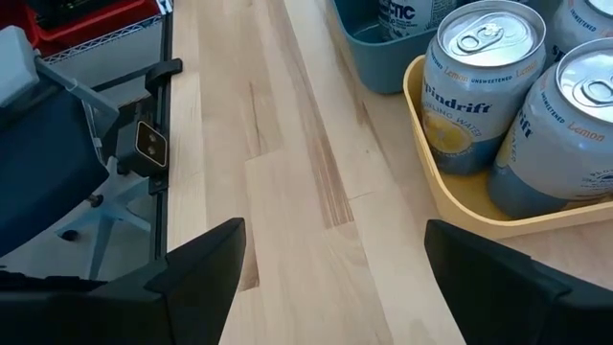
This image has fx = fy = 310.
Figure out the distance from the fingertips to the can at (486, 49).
Roughly 14.1 cm.
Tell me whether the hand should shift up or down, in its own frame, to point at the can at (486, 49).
Up.
